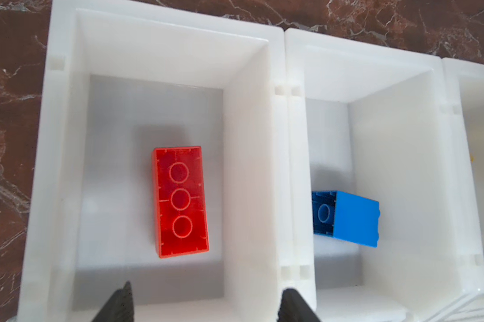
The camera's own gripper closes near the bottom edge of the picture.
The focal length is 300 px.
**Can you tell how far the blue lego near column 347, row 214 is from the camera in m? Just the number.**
0.214

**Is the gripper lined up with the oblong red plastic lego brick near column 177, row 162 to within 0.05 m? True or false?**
True.

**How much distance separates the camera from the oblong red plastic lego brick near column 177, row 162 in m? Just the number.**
0.194

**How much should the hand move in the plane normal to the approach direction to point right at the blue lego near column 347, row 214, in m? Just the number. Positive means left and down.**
-0.103, 0.055

